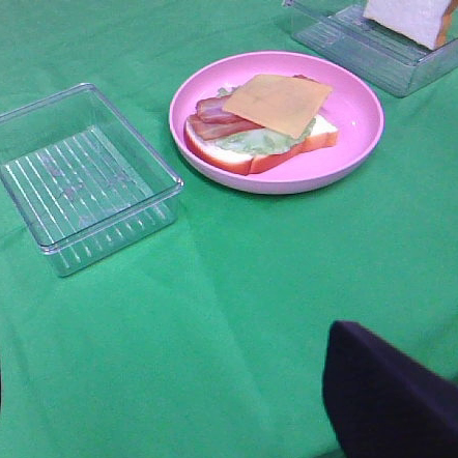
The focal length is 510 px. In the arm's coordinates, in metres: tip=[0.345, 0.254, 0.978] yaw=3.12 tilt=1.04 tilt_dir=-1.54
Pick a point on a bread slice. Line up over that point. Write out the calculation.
Bread slice: at (323, 135)
Where the gripper would land: below the picture
Error right in the picture ≈ 0.149 m
Error up in the picture ≈ 0.333 m
Picture right, in the arm's axes = (cos(yaw), sin(yaw)) = (cos(3.12), sin(3.12)) = (-1.000, 0.022)
Picture up, in the arm's axes = (-sin(yaw), cos(yaw)) = (-0.022, -1.000)
Move = error right × picture right + error up × picture up = 0.149 × (-1.000, 0.022) + 0.333 × (-0.022, -1.000) = (-0.156, -0.330) m
Goal = tip + move = (0.345, 0.254) + (-0.156, -0.330) = (0.189, -0.076) m
Length of the move = √((-0.156)² + (-0.330)²) = 0.365 m
Lined up before the move (within 0.02 m)? 0.365 ≥ 0.02, so no
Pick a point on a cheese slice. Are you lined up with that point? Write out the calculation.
Cheese slice: at (282, 104)
Where the gripper would land: below the picture
Error right in the picture ≈ 0.112 m
Error up in the picture ≈ 0.369 m
Picture right, in the arm's axes = (cos(yaw), sin(yaw)) = (cos(3.12), sin(3.12)) = (-1.000, 0.022)
Picture up, in the arm's axes = (-sin(yaw), cos(yaw)) = (-0.022, -1.000)
Move = error right × picture right + error up × picture up = 0.112 × (-1.000, 0.022) + 0.369 × (-0.022, -1.000) = (-0.120, -0.367) m
Goal = tip + move = (0.345, 0.254) + (-0.120, -0.367) = (0.225, -0.113) m
Length of the move = √((-0.120)² + (-0.367)²) = 0.386 m
Lined up (within 0.02 m)? 0.386 ≥ 0.02, so no
